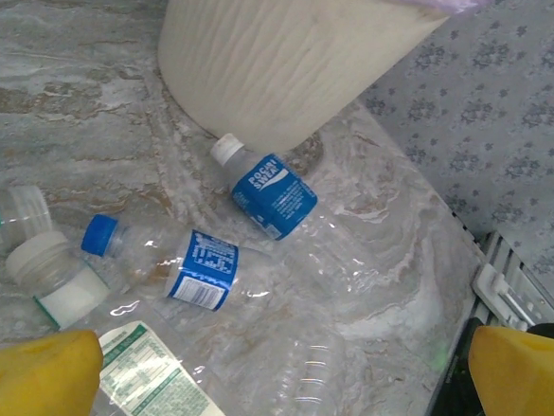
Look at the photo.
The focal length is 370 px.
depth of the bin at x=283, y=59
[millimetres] about 306 millimetres
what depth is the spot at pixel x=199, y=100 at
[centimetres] about 38.4 centimetres
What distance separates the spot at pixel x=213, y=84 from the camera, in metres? about 0.359 metres
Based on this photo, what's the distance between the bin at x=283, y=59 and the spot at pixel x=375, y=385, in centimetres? about 33.2 centimetres
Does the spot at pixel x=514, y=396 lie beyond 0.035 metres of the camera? yes
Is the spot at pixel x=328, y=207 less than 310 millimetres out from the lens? no
